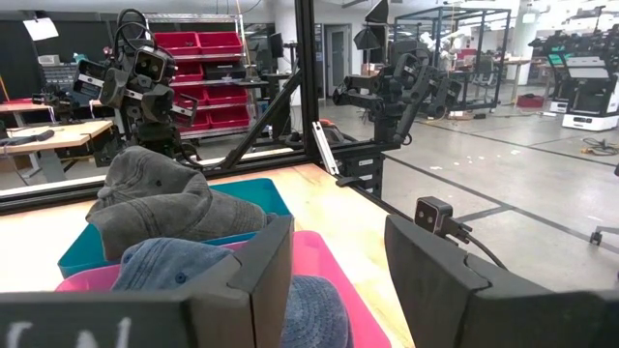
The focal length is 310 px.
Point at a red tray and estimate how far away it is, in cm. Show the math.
Position in the image: (226, 117)
Opposite edges: (209, 119), (247, 115)
Size in pixels = sqrt((247 - 209)**2 + (119 - 115)**2) = 38 px
True size ~ 45.4 cm
Distance from the camera = focal length * true size / size in pixels = 310 * 45.4 / 38 = 370.4 cm
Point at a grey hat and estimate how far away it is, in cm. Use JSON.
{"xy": [158, 202], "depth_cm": 34.3}
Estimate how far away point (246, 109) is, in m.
3.799
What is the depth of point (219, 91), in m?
3.653
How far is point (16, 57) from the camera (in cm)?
344.6
